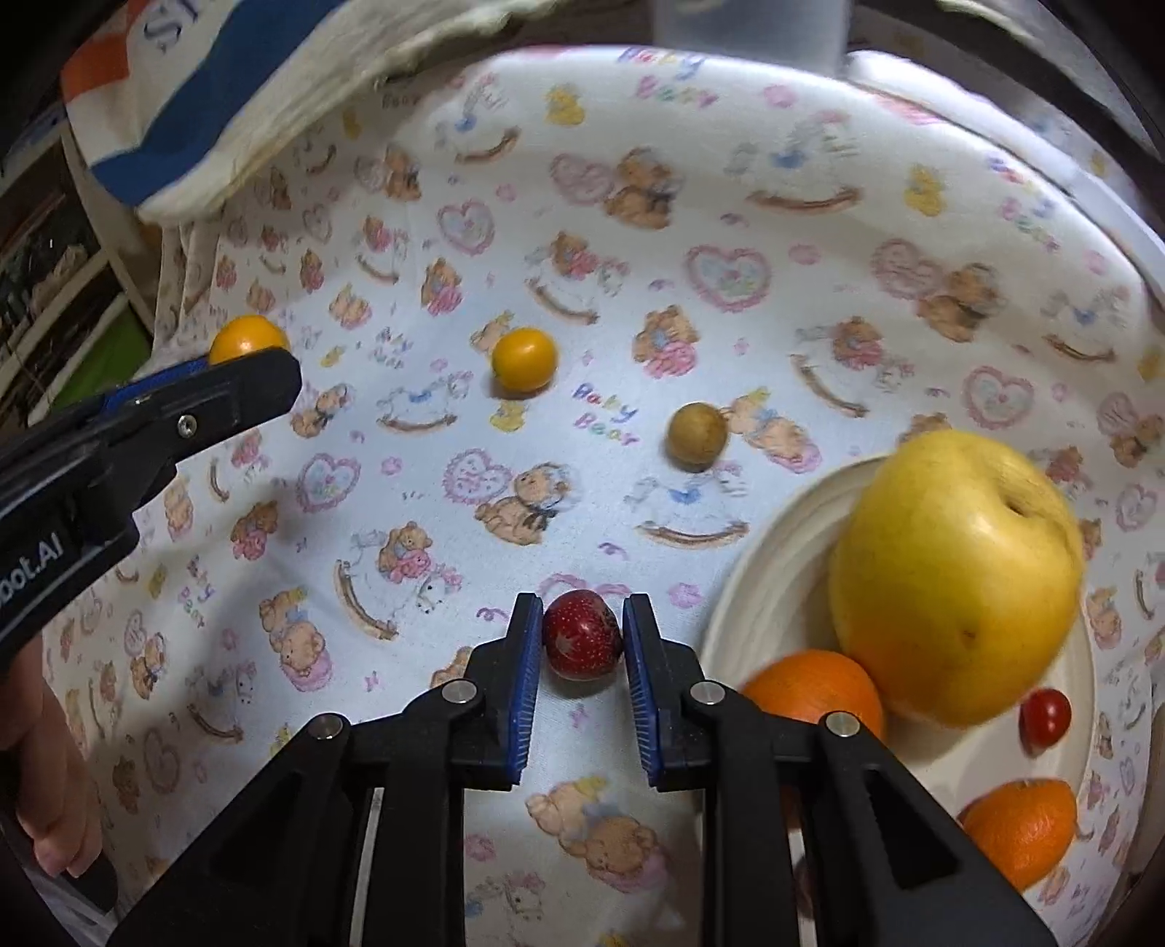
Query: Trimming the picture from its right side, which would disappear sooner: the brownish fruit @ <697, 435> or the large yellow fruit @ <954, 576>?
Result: the large yellow fruit
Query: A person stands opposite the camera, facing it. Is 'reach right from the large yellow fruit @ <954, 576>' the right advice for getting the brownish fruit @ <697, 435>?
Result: yes
